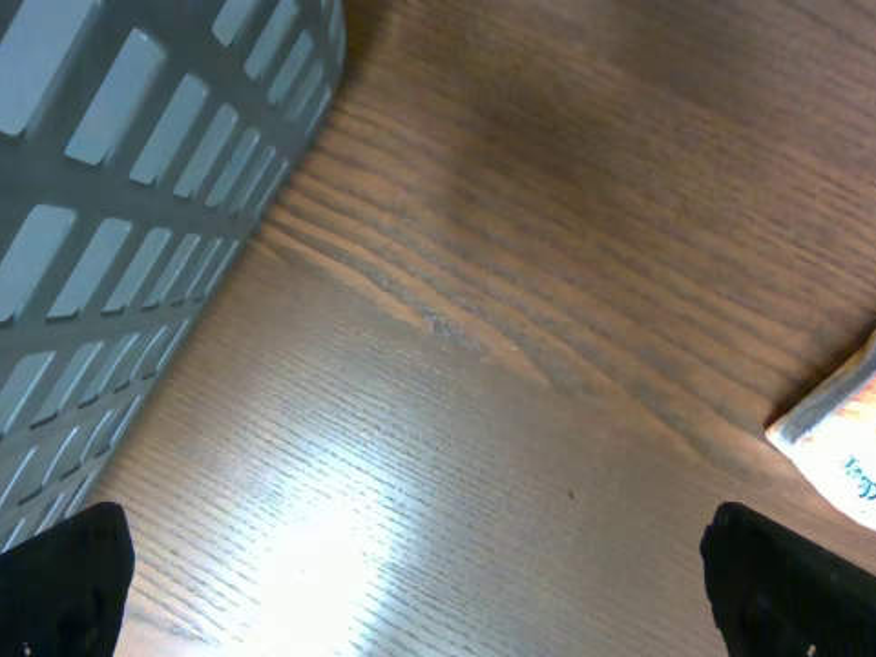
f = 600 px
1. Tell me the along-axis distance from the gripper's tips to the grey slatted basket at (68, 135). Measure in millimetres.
49
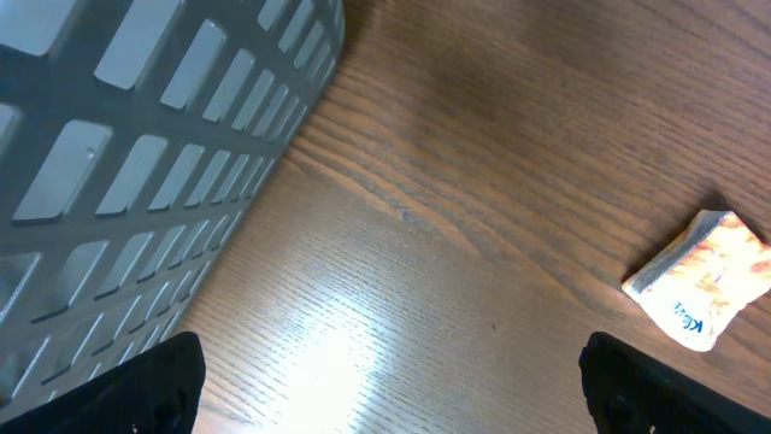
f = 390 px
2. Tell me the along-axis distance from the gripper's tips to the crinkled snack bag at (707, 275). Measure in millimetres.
122
